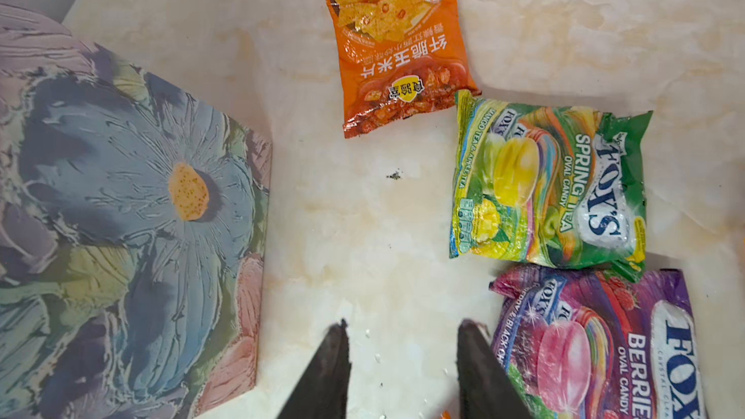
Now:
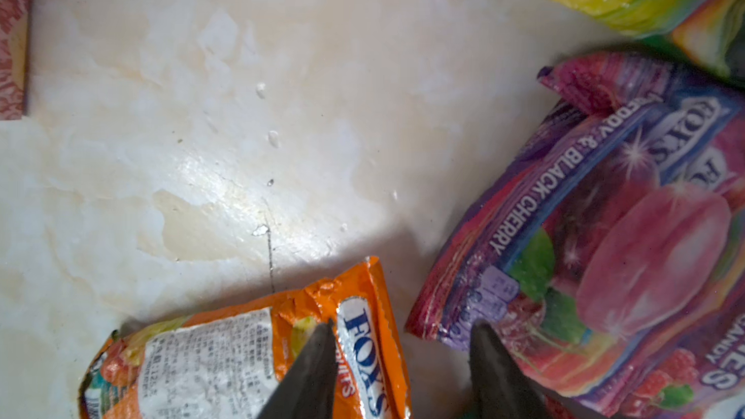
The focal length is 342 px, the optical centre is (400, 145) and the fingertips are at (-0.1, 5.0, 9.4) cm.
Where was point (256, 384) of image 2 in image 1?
out of view
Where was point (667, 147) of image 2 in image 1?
[542, 307]
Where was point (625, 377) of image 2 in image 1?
out of view
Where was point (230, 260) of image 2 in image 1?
out of view
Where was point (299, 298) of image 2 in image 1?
out of view
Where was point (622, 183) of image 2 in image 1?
[533, 328]
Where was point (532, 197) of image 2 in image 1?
[501, 348]
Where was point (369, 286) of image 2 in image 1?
out of view
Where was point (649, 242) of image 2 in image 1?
[556, 353]
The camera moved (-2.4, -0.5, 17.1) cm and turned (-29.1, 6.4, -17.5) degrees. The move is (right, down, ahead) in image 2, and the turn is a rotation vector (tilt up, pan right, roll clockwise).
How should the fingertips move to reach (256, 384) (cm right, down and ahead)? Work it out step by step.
Same point in image 1: out of view, so can't triangulate
Depth: about 12.7 cm
Right of the camera: about -5.3 cm
Down from the camera: about 8.3 cm
Offset = (right, down, depth) - fingertips = (-5.3, 8.3, 12.7) - (-0.1, 5.0, 9.4) = (-5.2, 3.3, 3.3) cm
Between the fingers? no
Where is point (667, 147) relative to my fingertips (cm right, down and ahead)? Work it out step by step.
Same point in image 1: (542, 307)
Lens distortion: small
With the camera's turn undone = (542, 307) rotated by (29.1, -6.4, 17.5) degrees = (463, 147)
Parallax in x = 463 - 667 = -204 px
Pixels from centre = 463 - 400 = 63 px
Depth = (focal length * move right - pixels from centre * move ahead) / parallax = (342 * (-2.4) - 63 * 17.1) / (-204) = (-820.8 - 1077.3) / (-204) = -1898.1 / (-204) = 9.3 cm
Right of the camera = (x - centre x) * depth / focal length = (667 - 400) * 9.3 / 342 = 7.3 cm
Down from the camera = (y - centre y) * depth / focal length = (147 - 145) * 9.3 / 342 = 0.1 cm
Offset = (right, down, depth) - fingertips = (7.3, 0.1, 9.3) - (-0.1, 5.0, 9.4) = (7.4, -4.9, -0.1) cm
Between the fingers? no
